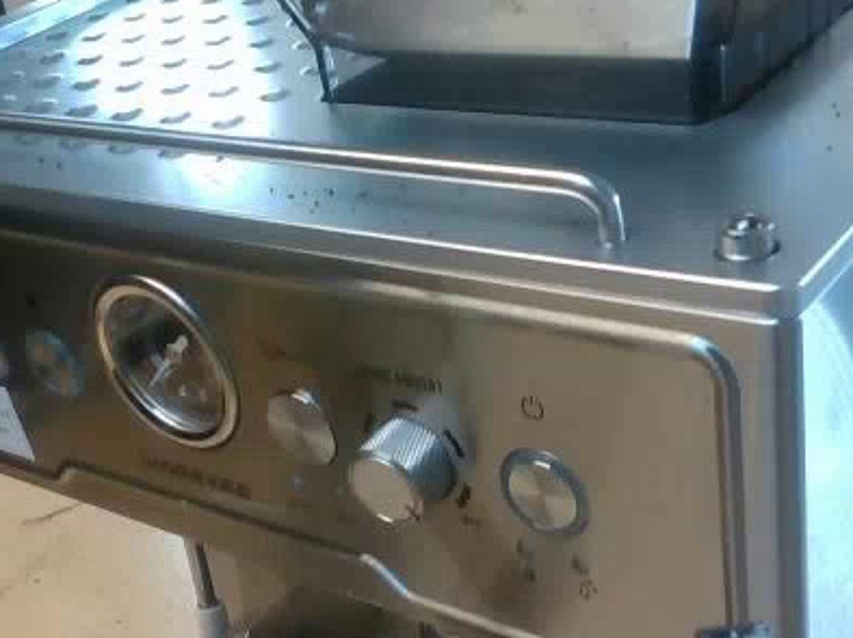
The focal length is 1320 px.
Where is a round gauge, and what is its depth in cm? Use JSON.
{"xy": [167, 366], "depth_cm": 31.2}
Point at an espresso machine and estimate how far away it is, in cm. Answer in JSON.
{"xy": [533, 288], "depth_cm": 23.0}
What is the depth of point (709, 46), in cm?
25.7
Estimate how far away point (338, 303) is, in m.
0.262
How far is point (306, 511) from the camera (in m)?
0.310
